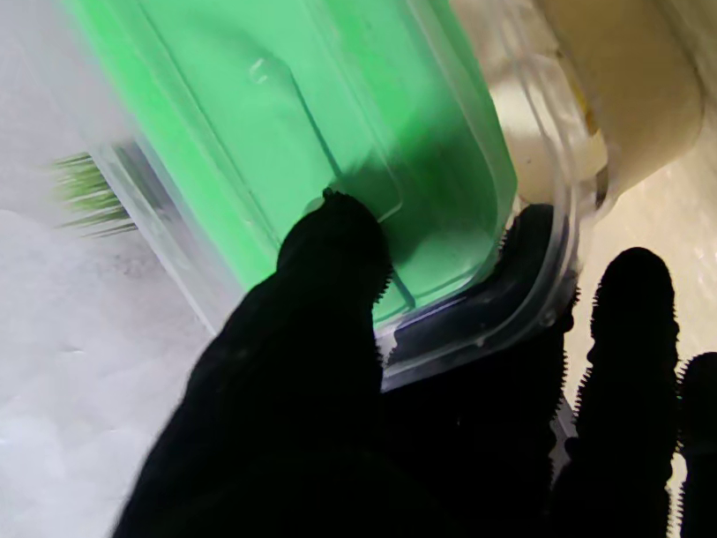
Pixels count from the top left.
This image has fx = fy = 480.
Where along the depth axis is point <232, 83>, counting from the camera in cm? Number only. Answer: 13.2
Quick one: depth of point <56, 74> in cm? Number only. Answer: 53.3
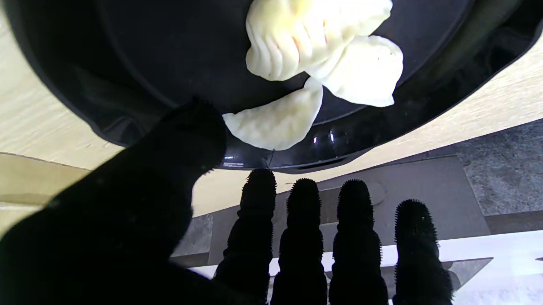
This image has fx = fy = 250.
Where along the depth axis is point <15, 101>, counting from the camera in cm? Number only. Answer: 15.2
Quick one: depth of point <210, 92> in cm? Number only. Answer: 16.4
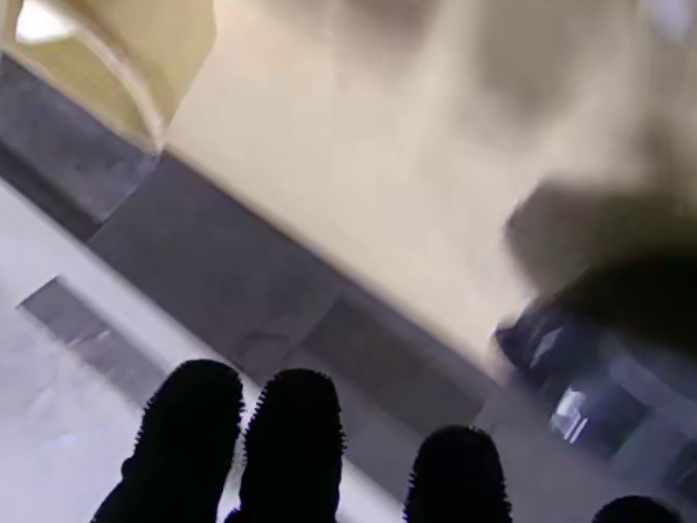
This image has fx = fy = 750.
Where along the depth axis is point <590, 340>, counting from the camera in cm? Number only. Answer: 19.5
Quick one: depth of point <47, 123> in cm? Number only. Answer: 53.0
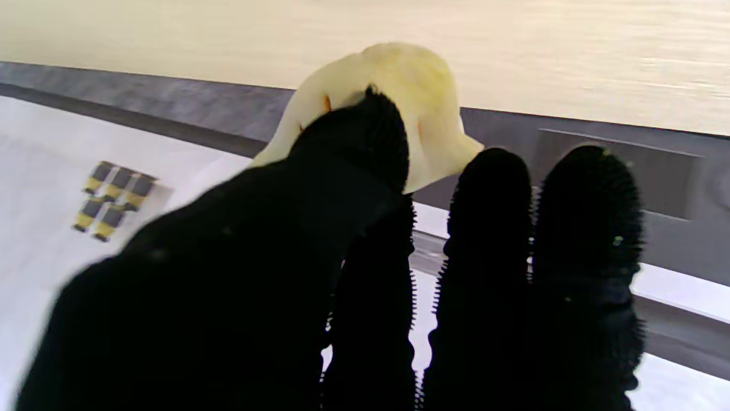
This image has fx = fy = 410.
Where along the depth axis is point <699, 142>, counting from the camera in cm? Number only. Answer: 32.9
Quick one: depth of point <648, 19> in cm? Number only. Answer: 22.0
